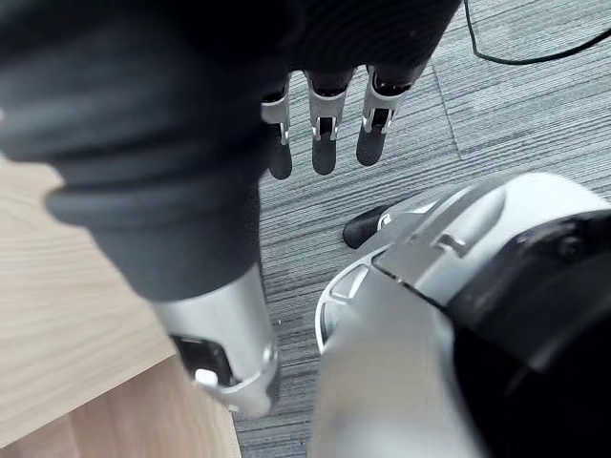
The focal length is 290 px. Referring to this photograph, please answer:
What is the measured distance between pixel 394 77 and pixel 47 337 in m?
0.41

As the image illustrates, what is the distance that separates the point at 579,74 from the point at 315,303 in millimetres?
636

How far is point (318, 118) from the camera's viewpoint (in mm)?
170

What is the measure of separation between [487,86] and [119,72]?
0.68 m

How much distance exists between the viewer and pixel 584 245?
0.09m

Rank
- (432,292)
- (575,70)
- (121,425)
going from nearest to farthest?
(432,292)
(575,70)
(121,425)

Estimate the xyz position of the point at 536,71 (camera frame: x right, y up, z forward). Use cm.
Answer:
(43.4, 30.4, 51.7)

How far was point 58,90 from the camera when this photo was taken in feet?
0.13

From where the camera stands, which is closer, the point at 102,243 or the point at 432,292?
the point at 102,243

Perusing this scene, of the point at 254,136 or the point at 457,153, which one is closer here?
the point at 254,136

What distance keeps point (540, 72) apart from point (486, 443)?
0.69 m

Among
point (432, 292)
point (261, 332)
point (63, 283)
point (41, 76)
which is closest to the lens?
point (41, 76)

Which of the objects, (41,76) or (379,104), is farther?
(379,104)

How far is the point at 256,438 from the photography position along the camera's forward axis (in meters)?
0.62

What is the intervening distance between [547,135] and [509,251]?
58.1 centimetres

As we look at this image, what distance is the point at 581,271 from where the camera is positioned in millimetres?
88

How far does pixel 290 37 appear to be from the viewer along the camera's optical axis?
47 mm

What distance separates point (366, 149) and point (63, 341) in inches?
15.29

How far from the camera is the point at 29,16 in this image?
0.117 ft

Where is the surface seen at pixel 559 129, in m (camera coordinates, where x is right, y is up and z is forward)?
(0.466, 0.194, 0.506)

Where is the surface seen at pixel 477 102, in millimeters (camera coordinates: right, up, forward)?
(339, 255, 539)

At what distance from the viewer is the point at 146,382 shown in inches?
24.15

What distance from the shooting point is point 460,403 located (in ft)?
0.26
